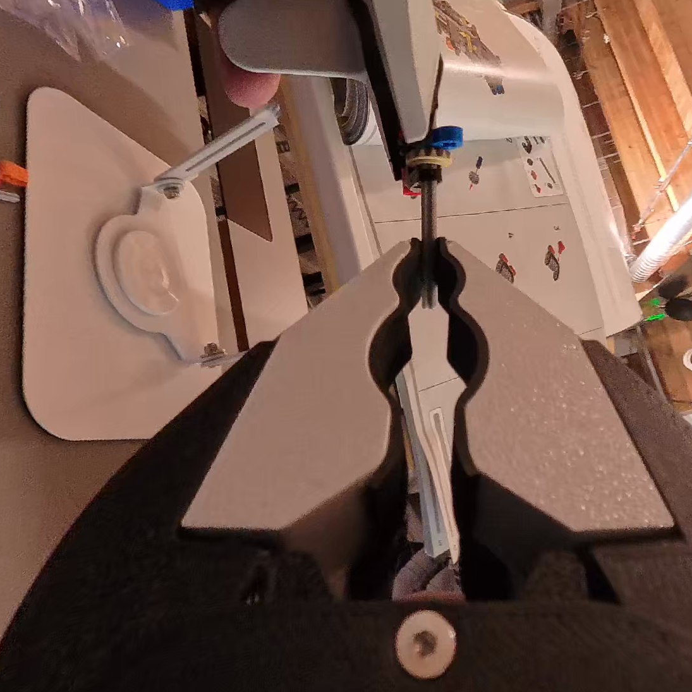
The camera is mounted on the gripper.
What's the depth of the point at <252, 330> in this frame? 522 millimetres
Tell me how far it is between the point at <390, 476> and the point at <351, 299>. 44 millimetres
Please compute the straight-line distance between the point at <557, 264> and the point at <74, 498>. 333 millimetres
closer to camera: the point at <390, 476> or the point at <351, 299>? the point at <390, 476>
